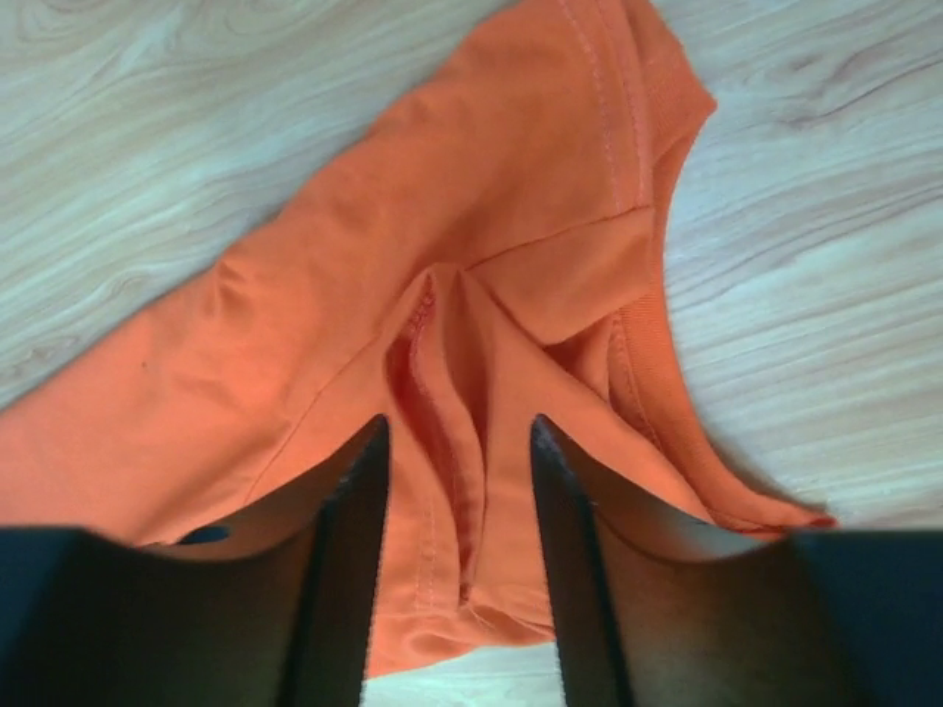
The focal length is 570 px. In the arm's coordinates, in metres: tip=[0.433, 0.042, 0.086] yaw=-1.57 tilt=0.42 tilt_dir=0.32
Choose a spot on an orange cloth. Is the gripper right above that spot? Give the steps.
Orange cloth: at (457, 283)
Spot straight below the gripper: (481, 351)
Offset right in the picture ≈ -0.008 m
Offset up in the picture ≈ 0.022 m
Picture right, in the arm's axes = (cos(yaw), sin(yaw)) = (cos(-1.57), sin(-1.57)) = (0.001, -1.000)
Picture up, in the arm's axes = (-sin(yaw), cos(yaw)) = (1.000, 0.001)
Move = offset right × picture right + offset up × picture up = -0.008 × (0.001, -1.000) + 0.022 × (1.000, 0.001) = (0.022, 0.008) m
Target = tip + move = (0.433, 0.042) + (0.022, 0.008) = (0.455, 0.050) m
Length of the move = √(0.022² + 0.008²) = 0.023 m
Lined up (within 0.02 m)? 0.023 ≥ 0.02, so no
